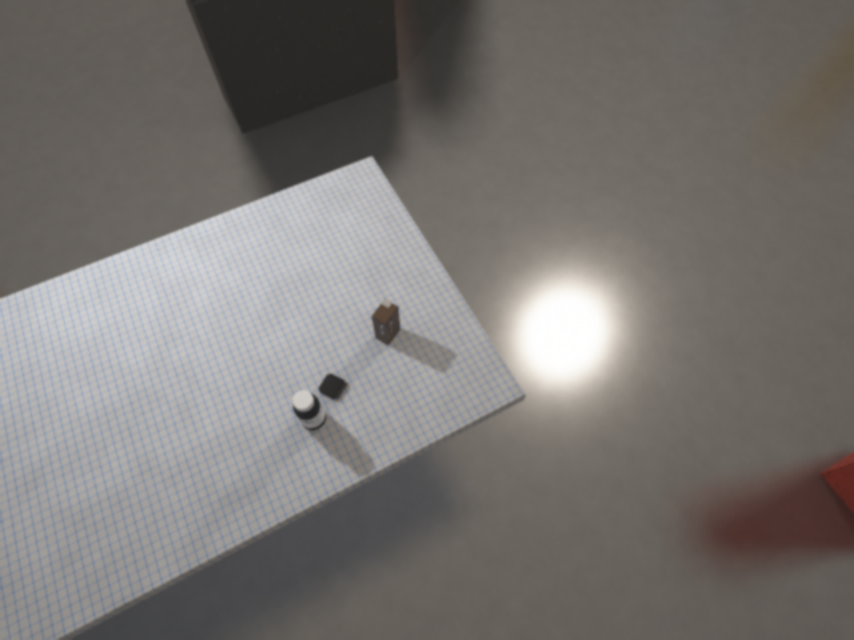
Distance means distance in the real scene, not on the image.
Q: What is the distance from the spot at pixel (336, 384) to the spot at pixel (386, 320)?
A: 14.4 cm
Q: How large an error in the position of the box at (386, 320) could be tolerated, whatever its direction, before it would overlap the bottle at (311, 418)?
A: 15.6 cm
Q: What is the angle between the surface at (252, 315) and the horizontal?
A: 0 degrees
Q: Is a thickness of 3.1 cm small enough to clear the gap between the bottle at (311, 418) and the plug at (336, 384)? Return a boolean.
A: false
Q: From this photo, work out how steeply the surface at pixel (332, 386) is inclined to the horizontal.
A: 1 degree
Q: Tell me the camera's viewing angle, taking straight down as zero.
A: 28 degrees
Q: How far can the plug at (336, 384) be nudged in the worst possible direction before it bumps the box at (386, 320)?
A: 9.5 cm
